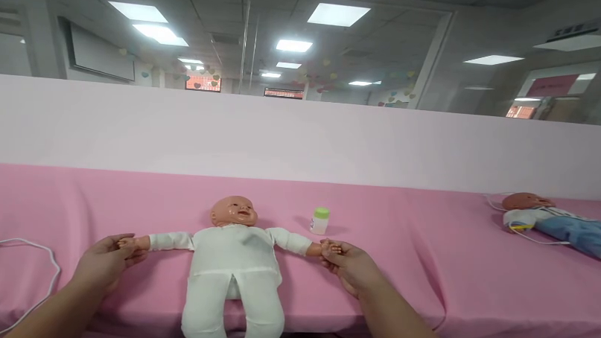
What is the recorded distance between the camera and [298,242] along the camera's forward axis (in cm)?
52.3

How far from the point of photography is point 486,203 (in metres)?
1.273

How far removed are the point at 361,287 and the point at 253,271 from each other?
0.604 feet

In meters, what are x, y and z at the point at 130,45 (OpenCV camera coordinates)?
(-2.725, -2.655, 3.359)

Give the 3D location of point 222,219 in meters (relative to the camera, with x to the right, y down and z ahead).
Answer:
(-0.186, 0.160, 0.544)

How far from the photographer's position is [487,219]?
41.60 inches

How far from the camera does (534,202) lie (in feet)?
3.840

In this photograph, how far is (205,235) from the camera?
1.665ft

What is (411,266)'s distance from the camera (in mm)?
599

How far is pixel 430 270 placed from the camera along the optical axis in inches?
23.37

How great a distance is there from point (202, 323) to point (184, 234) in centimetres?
23.7

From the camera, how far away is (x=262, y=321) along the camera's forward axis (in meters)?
0.351

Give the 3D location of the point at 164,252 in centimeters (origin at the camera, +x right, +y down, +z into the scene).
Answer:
(-29.7, 24.4, 47.5)

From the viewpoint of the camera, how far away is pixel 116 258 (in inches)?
14.16

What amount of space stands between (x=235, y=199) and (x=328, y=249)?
0.877ft
